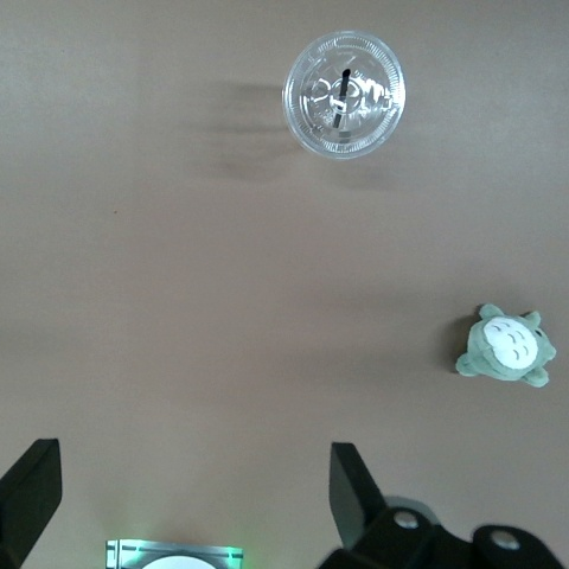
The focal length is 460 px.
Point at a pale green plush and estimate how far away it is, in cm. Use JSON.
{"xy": [507, 346], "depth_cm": 51.4}
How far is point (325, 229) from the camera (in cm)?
54.1
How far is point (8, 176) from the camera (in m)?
0.52
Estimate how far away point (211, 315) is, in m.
0.57
